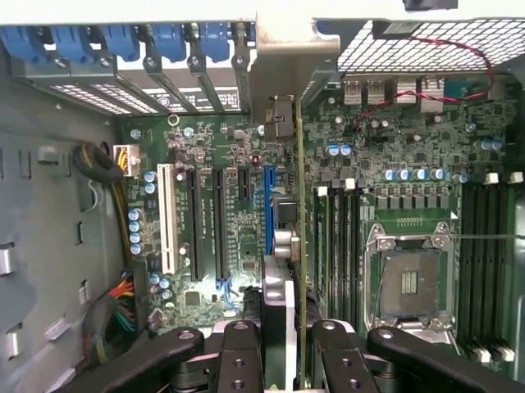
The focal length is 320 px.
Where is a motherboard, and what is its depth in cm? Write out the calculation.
Position in the image: (392, 180)
Endpoints: (129, 217), (508, 228)
Apparent span = sqrt((508 - 129)^2 + (228 - 217)^2) = 379 px
Physical span ≈ 31.0 cm
Depth = focal length * physical span / apparent span = 320 * 31.0 / 379 = 26.2 cm
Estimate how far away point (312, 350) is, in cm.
9.9
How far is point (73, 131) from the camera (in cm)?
19.7
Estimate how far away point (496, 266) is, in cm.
26.9
